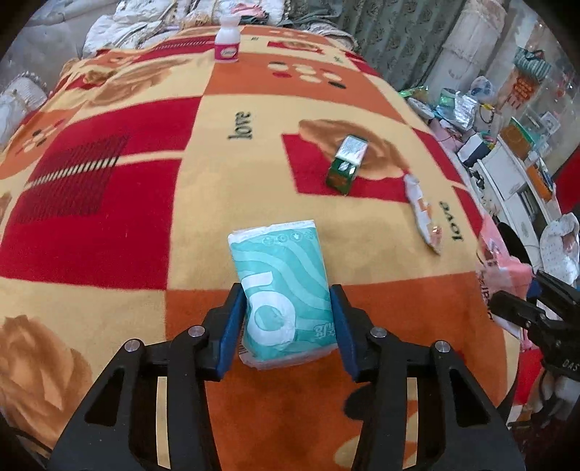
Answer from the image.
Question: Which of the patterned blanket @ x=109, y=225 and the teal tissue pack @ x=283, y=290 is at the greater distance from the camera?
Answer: the patterned blanket

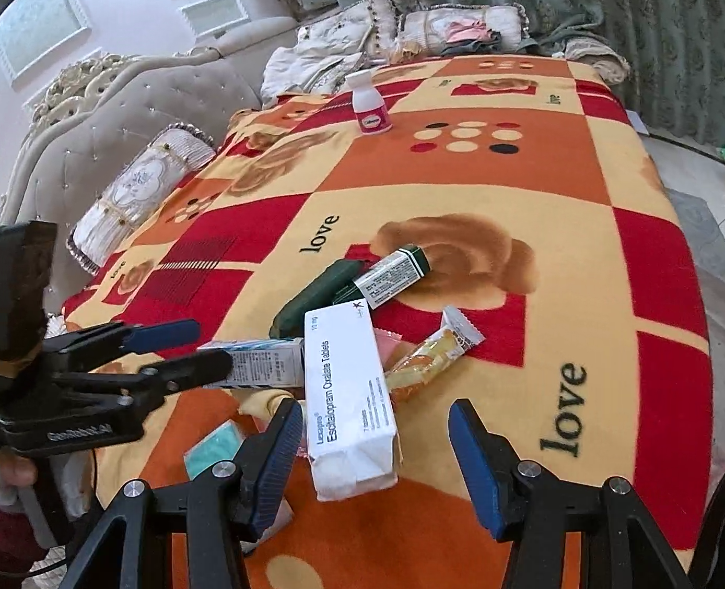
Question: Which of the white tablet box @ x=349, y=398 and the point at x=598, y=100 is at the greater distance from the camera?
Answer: the point at x=598, y=100

